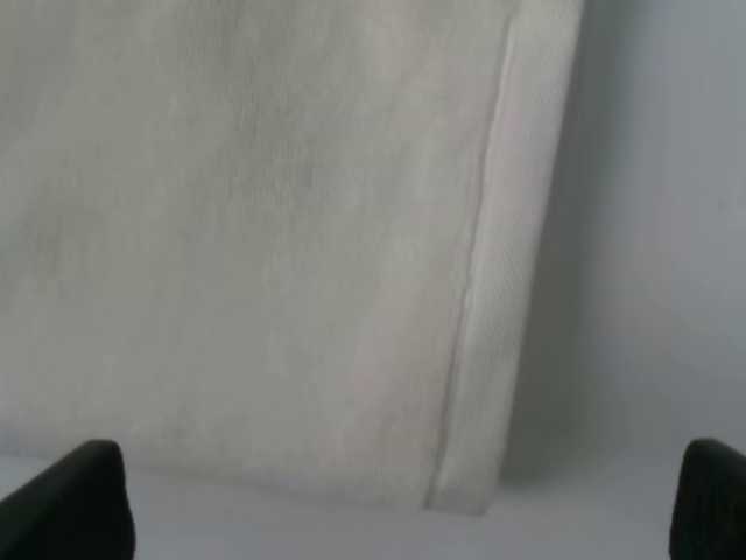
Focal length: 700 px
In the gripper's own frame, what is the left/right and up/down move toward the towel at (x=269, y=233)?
Left by 3.4 centimeters, up by 0.9 centimeters

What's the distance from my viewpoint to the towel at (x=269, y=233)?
Approx. 20.8 centimeters

